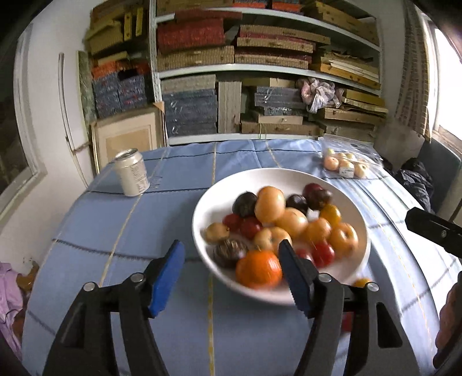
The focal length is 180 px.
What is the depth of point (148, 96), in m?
1.06
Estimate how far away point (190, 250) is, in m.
0.23
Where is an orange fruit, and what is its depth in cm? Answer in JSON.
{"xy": [259, 270], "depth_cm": 15.3}
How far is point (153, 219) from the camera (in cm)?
28.0
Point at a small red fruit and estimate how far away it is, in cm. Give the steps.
Pixel: (233, 221)
Edges: (226, 215), (239, 228)
Size in the image = √((239 - 226)² + (228 - 215)²) = 18 px
Real size ≈ 2.5 cm
Depth = focal length × real size / size in the image = 180 × 2.5 / 18 = 25.0 cm
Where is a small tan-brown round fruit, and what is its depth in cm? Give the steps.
Pixel: (292, 221)
Edges: (282, 214), (303, 230)
Size in the image = √((303 - 282)² + (230 - 214)²) = 26 px
Real size ≈ 3.4 cm
Depth = focal length × real size / size in the image = 180 × 3.4 / 26 = 23.5 cm
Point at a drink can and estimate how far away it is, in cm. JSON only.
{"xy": [130, 167], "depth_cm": 29.7}
